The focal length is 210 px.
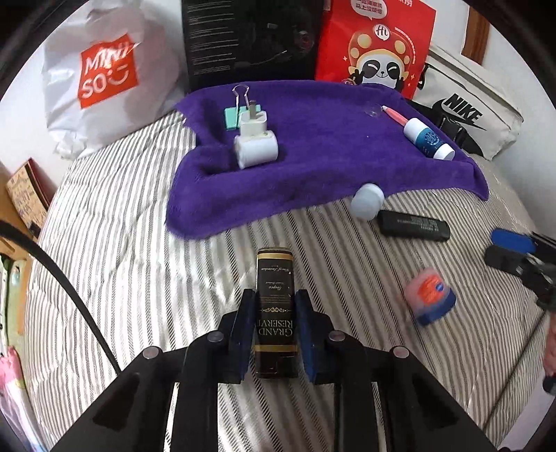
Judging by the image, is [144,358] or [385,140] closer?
[144,358]

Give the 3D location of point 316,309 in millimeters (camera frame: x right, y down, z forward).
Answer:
(26, 42, 125)

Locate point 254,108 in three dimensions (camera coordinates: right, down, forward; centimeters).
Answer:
(-2.0, -12.8, 17.7)

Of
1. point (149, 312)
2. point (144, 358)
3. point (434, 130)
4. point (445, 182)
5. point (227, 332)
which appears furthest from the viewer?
point (434, 130)

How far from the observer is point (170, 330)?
0.113 m

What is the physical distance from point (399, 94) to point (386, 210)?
286 millimetres

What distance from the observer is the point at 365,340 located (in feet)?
0.373

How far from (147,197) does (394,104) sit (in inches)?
15.47

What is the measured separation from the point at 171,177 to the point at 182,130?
96 mm

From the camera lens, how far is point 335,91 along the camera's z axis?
260mm

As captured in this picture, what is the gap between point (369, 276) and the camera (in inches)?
5.39

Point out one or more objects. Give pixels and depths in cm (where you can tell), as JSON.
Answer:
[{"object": "purple towel", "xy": [313, 156]}, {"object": "striped bed", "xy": [139, 278], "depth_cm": 13.0}, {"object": "black box", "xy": [275, 306], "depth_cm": 11.5}]

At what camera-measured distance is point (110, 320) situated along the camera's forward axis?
0.363 ft

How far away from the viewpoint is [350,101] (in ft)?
0.892

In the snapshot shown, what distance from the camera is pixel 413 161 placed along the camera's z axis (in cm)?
15.1

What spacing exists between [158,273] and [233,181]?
82 millimetres

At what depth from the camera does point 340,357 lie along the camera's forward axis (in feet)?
0.220

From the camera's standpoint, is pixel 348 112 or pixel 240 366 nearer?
pixel 240 366
